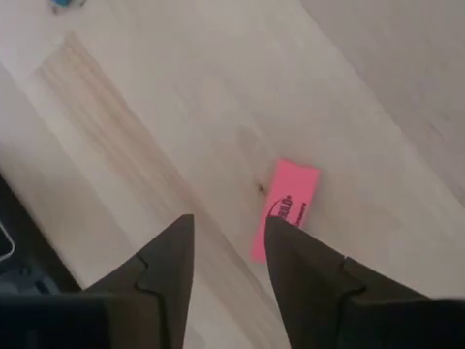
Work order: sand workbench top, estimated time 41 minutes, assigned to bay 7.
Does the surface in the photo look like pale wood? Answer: Yes, it looks like light-coloured wood with visible grain.
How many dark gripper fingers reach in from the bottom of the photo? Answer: Two fingers.
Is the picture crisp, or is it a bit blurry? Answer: The picture is somewhat soft and blurry, with little fine detail.
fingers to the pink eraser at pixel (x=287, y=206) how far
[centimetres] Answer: 4.5
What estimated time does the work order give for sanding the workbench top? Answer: 41 minutes.
